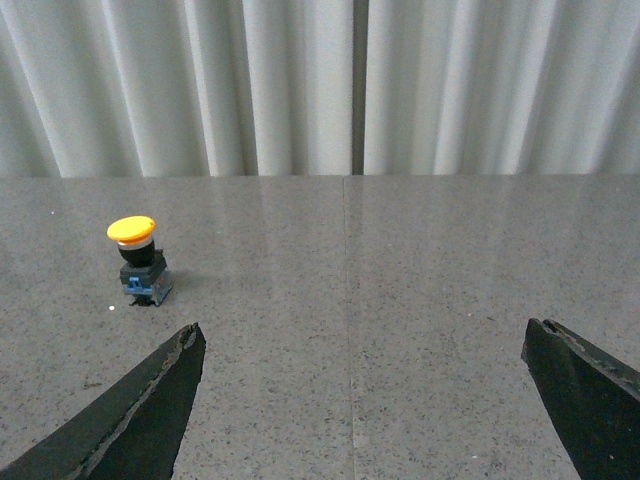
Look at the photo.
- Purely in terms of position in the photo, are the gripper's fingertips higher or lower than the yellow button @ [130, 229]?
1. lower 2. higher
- 1. lower
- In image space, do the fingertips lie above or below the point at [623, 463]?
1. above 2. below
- 1. above
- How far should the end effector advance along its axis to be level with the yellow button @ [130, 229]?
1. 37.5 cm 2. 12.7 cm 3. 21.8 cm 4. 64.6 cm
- 3. 21.8 cm
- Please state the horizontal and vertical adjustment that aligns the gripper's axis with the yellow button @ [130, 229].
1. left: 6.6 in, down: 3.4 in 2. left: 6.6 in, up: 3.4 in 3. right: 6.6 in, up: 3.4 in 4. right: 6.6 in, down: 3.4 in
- 1. left: 6.6 in, down: 3.4 in
